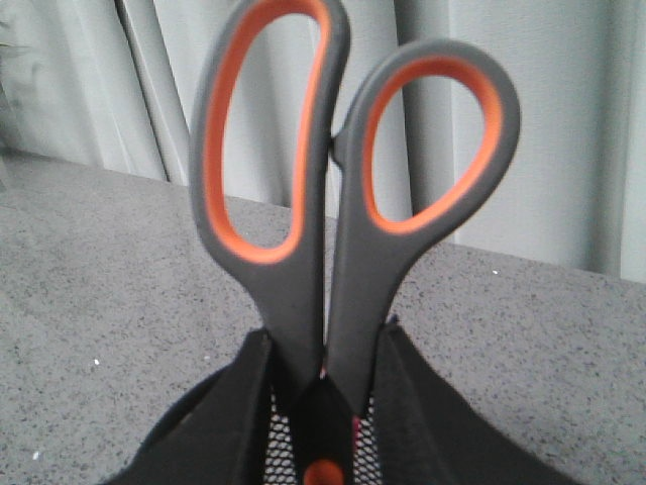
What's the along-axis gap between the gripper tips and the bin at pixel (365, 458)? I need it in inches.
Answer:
Approx. 0.3 inches.
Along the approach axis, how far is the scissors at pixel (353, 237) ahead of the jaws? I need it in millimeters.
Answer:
Approx. 11 millimeters.
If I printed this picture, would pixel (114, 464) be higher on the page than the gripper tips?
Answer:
No.
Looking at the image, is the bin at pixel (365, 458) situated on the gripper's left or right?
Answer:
Right.
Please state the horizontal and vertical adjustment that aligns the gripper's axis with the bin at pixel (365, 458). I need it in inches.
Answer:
Right by 0.4 inches; down by 1.4 inches.
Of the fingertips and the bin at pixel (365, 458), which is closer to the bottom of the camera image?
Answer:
The bin at pixel (365, 458).
